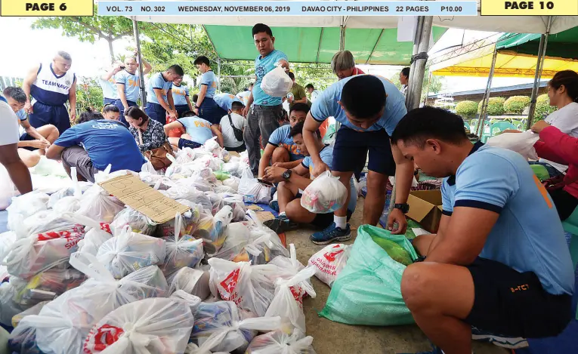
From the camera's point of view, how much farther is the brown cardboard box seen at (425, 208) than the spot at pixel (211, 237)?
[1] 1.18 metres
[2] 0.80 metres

2

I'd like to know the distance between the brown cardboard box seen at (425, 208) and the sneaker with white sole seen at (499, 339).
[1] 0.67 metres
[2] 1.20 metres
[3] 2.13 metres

2

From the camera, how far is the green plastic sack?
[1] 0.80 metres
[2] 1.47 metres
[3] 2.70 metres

2

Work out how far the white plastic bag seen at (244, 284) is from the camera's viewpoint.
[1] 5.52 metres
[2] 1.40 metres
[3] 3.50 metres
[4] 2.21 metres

2

